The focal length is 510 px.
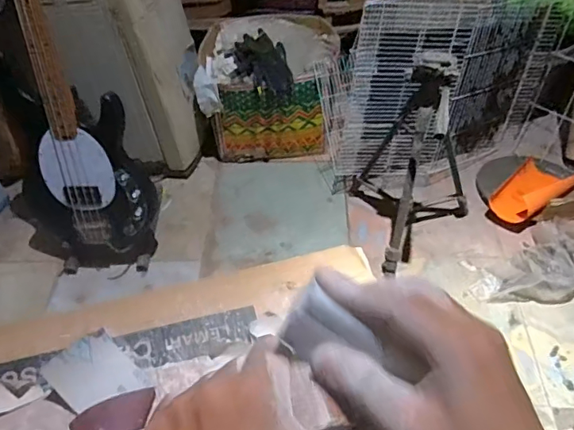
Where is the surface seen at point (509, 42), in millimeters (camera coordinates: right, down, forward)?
(555, -432, 1339)

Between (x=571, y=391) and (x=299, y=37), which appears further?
(x=299, y=37)

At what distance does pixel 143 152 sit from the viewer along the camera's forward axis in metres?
1.448

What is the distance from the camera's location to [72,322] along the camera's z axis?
788mm

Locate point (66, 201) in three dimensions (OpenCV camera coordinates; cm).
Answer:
(-53.8, -3.3, 121.8)

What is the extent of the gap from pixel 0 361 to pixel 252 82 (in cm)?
93.4

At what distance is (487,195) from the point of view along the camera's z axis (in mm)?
1474

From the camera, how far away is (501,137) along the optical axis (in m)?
1.571

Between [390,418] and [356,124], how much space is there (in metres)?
1.186

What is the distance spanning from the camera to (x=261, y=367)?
277 millimetres

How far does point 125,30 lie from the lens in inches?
48.39

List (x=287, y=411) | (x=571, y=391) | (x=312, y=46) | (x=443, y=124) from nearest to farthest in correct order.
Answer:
(x=287, y=411) < (x=443, y=124) < (x=571, y=391) < (x=312, y=46)

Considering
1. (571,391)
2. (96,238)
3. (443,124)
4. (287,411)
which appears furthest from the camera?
(96,238)

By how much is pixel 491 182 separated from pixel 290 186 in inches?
22.87

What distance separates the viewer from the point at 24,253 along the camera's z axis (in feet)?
4.665

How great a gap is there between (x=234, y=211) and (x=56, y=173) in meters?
0.515

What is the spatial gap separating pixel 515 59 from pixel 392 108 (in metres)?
0.367

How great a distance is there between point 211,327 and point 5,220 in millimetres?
1002

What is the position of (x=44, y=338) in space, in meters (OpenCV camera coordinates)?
(-0.373, 0.189, 0.756)

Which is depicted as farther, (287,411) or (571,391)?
(571,391)

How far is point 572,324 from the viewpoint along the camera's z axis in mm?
1222

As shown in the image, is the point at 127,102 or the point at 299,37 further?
the point at 299,37

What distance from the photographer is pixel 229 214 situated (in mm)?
1502
